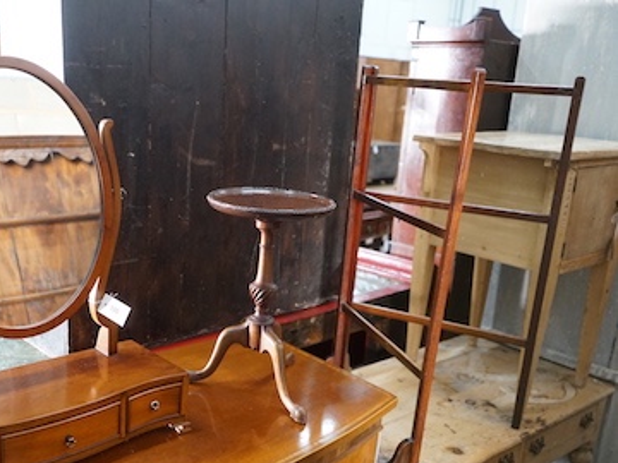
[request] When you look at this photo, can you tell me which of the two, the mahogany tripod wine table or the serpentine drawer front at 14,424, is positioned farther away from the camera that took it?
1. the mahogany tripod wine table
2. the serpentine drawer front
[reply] 1
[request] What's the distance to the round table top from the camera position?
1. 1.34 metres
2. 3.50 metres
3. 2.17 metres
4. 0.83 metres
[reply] 3
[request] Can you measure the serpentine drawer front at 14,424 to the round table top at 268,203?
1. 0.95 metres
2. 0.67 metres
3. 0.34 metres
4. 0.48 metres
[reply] 2
